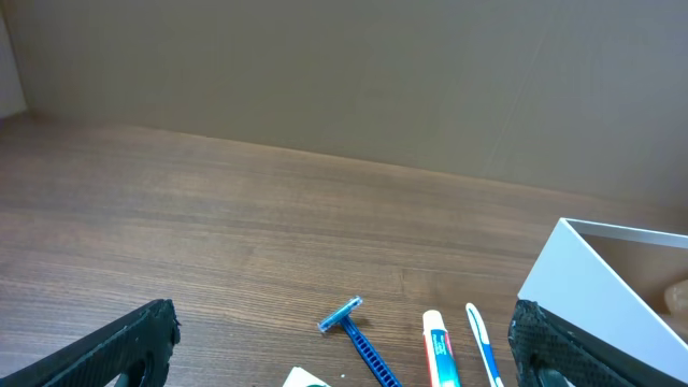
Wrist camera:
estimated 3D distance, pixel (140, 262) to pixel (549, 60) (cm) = 61.9
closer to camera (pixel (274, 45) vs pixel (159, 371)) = pixel (159, 371)
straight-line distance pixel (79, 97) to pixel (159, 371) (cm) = 68.2
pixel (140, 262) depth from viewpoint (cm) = 33.2
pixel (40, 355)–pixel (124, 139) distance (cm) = 39.9
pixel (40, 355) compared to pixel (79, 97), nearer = pixel (40, 355)
